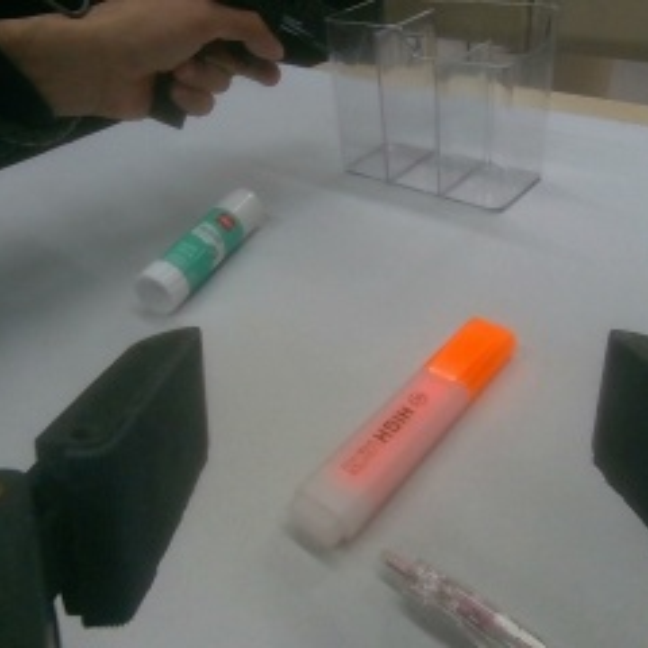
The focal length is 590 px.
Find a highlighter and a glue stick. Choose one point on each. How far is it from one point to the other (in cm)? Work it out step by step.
Highlighter: at (403, 436), depth: about 21.2 cm
Glue stick: at (198, 249), depth: about 31.8 cm
Offset in the image plane: about 12.9 cm
Depth offset = 31.8 - 21.2 = 10.6 cm
Straight-line distance = sqrt(offset in the image plane^2 + depth offset^2) = sqrt(12.9^2 + 10.6^2) = 16.7 cm
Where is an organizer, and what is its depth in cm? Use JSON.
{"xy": [452, 101], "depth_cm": 32.7}
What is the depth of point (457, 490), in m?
0.210
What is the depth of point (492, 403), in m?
0.239
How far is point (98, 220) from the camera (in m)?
0.400
